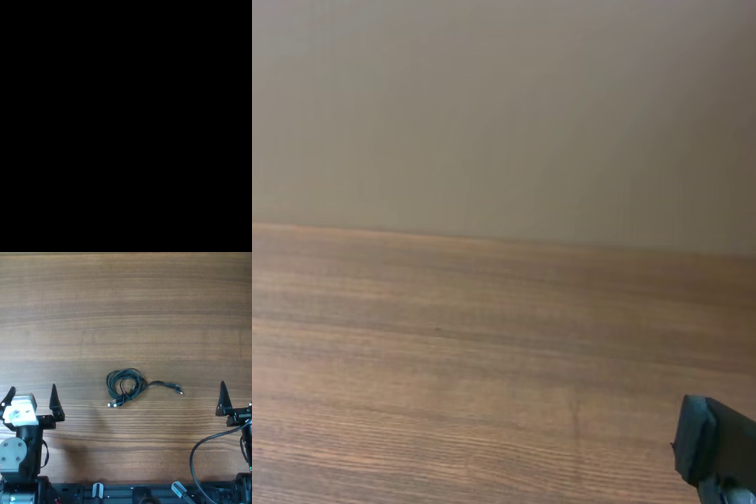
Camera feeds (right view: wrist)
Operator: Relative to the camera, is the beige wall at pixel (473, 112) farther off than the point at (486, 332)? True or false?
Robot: True
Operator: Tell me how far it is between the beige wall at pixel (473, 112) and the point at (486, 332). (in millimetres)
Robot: Approx. 281 mm
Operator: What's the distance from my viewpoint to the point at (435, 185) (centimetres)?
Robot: Approx. 60.4 cm
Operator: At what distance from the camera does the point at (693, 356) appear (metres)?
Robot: Approx. 0.425 m
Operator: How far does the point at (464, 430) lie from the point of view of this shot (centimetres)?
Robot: Approx. 32.5 cm
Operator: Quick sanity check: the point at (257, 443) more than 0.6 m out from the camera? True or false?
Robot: False
